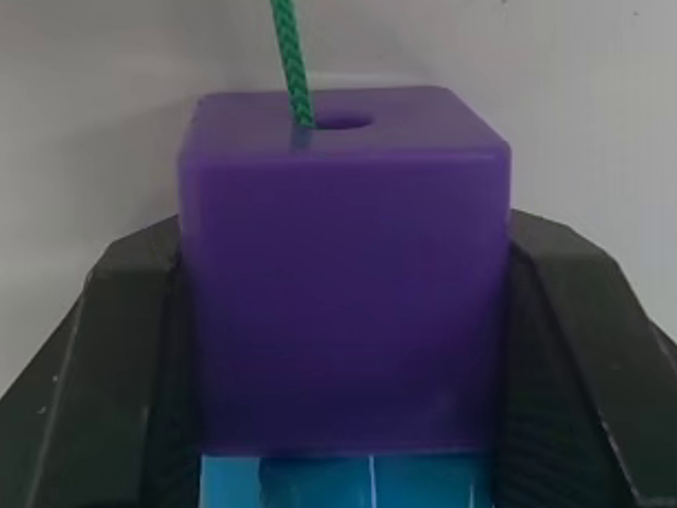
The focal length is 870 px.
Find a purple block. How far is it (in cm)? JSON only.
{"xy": [348, 240], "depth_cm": 7.4}
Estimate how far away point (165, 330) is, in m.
0.071
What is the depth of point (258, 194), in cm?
7.4
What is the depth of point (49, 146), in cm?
10.3
